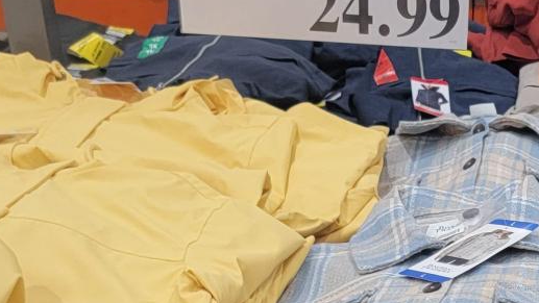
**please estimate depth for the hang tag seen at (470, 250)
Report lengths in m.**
Approximately 1.25m.

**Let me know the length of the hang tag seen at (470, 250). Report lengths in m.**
About 0.12m.

